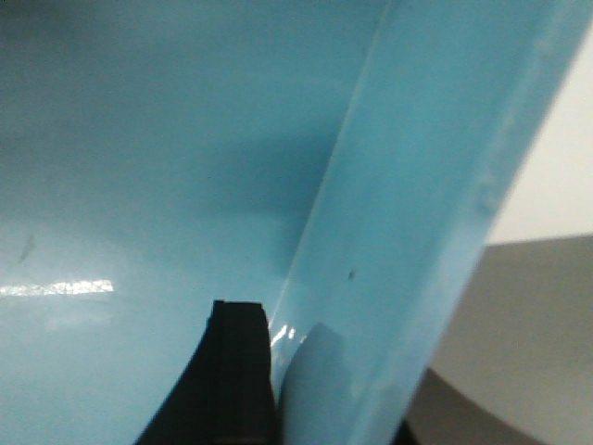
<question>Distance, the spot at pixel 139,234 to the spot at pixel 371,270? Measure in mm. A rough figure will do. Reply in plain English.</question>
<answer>That's roughly 86 mm.</answer>
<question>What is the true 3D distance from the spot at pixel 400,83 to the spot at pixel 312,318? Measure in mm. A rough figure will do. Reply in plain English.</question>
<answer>59 mm</answer>
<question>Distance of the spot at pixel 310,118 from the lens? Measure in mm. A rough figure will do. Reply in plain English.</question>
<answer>Approximately 133 mm.</answer>
